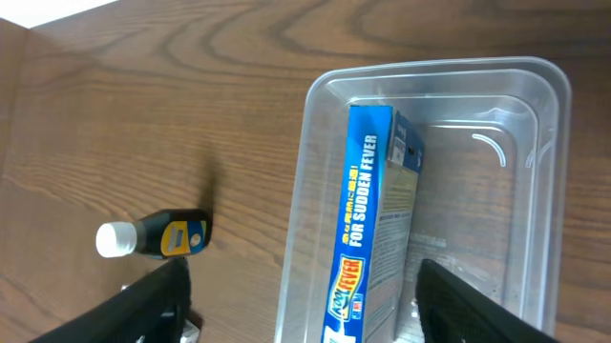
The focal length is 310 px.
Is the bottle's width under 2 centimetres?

Nope.

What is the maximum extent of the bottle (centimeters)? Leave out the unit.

11.1

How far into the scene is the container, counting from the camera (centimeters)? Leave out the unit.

19.2

